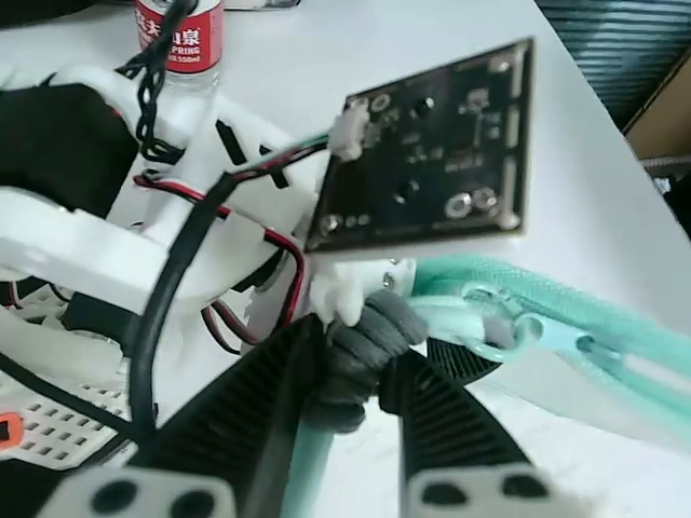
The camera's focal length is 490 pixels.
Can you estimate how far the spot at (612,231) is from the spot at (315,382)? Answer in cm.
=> About 42.3 cm
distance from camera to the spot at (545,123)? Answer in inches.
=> About 19.9 in
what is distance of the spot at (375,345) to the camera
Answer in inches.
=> About 4.8 in
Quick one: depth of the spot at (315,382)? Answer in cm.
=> About 12.2 cm
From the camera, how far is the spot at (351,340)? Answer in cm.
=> About 12.1 cm
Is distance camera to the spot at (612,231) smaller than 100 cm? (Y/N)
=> Y
